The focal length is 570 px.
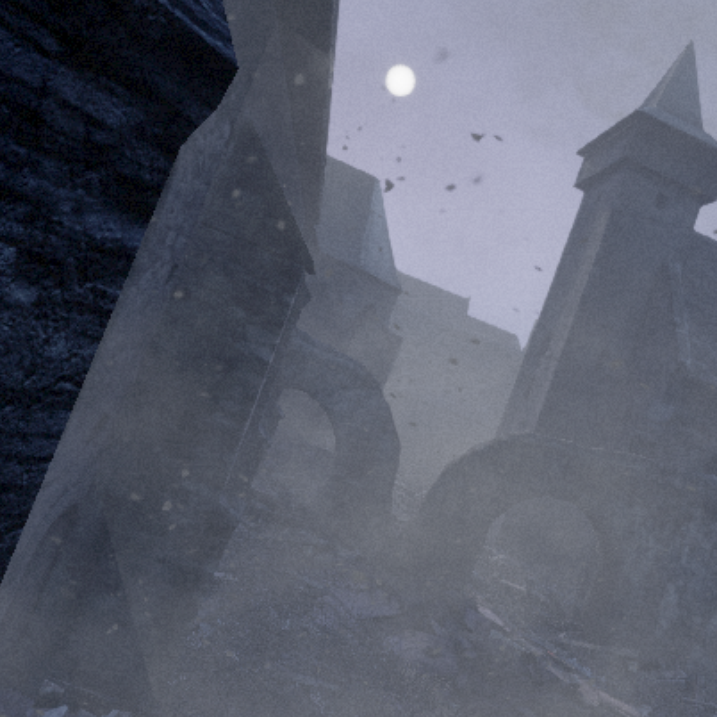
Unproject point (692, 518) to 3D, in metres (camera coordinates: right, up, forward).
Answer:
(7.35, -3.47, 12.09)

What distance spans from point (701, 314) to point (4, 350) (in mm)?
20260

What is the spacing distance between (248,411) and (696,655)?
11.9 meters

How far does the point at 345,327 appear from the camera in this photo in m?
22.6

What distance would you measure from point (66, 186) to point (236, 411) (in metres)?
4.96

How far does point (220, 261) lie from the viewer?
6.24 metres

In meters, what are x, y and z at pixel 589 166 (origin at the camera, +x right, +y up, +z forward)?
(9.10, 7.54, 20.99)

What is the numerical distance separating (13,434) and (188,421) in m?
4.83

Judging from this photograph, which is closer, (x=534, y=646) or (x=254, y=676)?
(x=254, y=676)

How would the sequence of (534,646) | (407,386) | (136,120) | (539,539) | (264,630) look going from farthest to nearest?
(407,386) > (539,539) > (534,646) > (264,630) > (136,120)

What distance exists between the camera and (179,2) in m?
1.53

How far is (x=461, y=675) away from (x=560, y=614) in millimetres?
5326

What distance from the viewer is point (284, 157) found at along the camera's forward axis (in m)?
9.07

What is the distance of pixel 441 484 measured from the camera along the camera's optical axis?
12.3m

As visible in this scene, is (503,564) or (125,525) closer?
(125,525)

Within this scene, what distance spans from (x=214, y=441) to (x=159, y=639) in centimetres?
208

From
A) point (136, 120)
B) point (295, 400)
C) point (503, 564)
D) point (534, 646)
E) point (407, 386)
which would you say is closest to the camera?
point (136, 120)

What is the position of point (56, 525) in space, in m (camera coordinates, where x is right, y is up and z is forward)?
(-2.76, -1.51, 5.79)

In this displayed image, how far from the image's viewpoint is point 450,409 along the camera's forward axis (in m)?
38.6

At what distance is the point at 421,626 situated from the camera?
397 inches

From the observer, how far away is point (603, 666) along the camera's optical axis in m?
11.5

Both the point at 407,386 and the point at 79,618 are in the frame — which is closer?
the point at 79,618

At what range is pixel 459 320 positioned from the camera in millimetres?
55984
